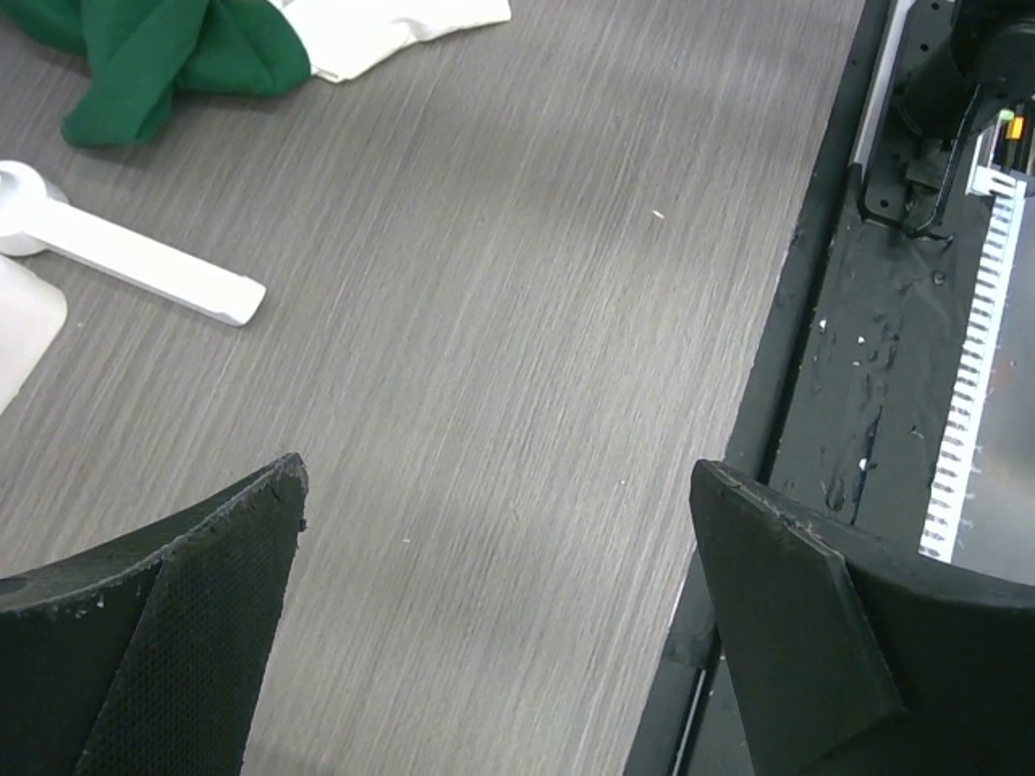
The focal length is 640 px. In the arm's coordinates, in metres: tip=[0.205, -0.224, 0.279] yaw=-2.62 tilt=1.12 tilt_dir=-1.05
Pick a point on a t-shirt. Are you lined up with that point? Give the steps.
T-shirt: pixel (162, 49)
Where the gripper would land if lowered vertically: (508, 518)
Error right in the picture ~ -0.223 m
Error up in the picture ~ 0.296 m
Picture right, in the arm's axes = (cos(yaw), sin(yaw)) = (cos(-2.62), sin(-2.62)) = (-0.867, -0.498)
Picture up, in the arm's axes = (-sin(yaw), cos(yaw)) = (0.498, -0.867)
Move = error right * picture right + error up * picture up = -0.223 * (-0.867, -0.498) + 0.296 * (0.498, -0.867) = (0.341, -0.146) m
New position = tip + move = (0.205, -0.224) + (0.341, -0.146) = (0.546, -0.370) m
Length of the move = sqrt(0.341**2 + (-0.146)**2) = 0.371 m
Lined up (within 0.02 m)? 0.371 >= 0.02, so no
